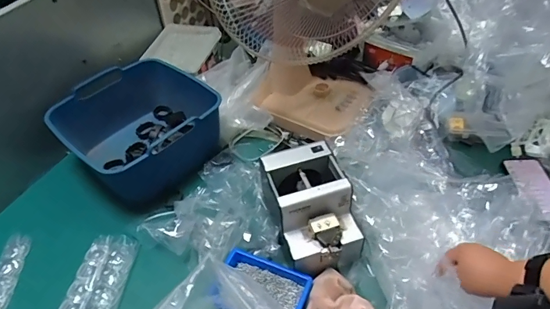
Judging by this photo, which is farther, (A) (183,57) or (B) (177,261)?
(A) (183,57)

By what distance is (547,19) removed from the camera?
2.654ft

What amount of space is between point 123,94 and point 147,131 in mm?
106

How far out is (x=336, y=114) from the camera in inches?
34.79

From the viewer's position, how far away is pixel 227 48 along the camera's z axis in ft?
3.929

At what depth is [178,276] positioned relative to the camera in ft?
2.308

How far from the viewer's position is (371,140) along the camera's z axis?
0.792 metres

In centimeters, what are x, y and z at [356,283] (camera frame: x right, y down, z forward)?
(13.1, 20.6, 62.9)

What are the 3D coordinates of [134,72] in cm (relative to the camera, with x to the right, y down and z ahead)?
(-33.5, -19.5, 93.6)

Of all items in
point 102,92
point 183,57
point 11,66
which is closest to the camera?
point 11,66

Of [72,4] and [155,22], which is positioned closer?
[72,4]

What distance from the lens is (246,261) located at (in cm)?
67.6

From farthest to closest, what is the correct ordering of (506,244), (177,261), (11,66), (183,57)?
(183,57)
(11,66)
(177,261)
(506,244)

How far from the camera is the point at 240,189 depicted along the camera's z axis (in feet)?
2.512

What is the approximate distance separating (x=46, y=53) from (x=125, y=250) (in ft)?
1.574

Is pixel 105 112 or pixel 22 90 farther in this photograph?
pixel 105 112

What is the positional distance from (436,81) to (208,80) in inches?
22.20

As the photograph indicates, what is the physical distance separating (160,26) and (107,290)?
2.485ft

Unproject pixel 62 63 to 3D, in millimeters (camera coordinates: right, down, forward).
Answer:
(-485, -209, 895)

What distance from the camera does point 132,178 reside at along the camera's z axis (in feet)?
2.763

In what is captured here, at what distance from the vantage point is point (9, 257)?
2.399 ft

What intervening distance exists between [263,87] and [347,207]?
1.588 feet

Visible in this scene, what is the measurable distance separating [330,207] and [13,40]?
0.722 m
